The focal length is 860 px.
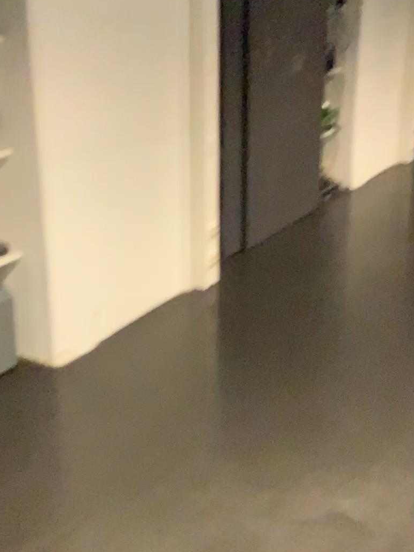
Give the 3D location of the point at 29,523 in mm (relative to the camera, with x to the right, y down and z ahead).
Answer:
(-505, 705, 2458)

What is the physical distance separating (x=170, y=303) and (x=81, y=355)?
0.71m

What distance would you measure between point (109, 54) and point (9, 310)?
109 centimetres

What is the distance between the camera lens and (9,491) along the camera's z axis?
103 inches

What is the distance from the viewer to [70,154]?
3.24m

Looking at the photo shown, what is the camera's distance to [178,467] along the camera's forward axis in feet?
9.00

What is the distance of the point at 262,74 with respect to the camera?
4708 mm

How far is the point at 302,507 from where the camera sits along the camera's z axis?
2.54m

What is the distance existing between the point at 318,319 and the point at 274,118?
57.1 inches

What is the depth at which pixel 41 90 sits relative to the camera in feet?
9.93

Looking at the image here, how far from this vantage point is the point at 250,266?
4.54m

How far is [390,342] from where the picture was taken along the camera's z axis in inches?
143

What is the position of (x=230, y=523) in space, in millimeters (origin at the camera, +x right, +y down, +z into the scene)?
(66, 705, 2458)

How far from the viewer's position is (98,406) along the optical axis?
3.11 m

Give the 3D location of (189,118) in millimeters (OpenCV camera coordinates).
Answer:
(-79, -736, 3984)
